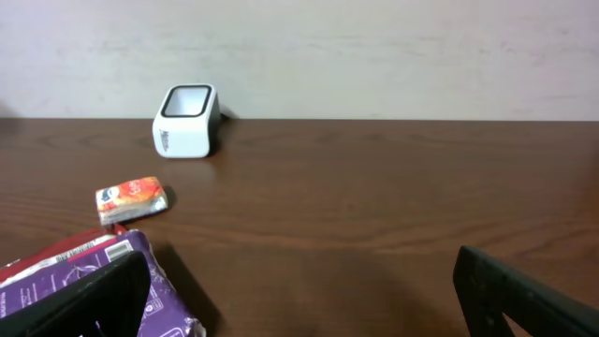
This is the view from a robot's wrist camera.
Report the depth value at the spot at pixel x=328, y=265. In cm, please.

Close to 29.4 centimetres.

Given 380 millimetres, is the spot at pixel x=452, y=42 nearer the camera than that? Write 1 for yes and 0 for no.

0

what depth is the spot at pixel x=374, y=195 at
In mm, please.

Its depth is about 386 millimetres.

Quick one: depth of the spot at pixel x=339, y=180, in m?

Its depth is about 0.418 metres.

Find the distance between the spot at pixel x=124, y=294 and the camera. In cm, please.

Roughly 7.9 centimetres from the viewpoint.

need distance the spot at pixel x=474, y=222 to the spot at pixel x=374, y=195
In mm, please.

Around 114 millimetres, point to point.

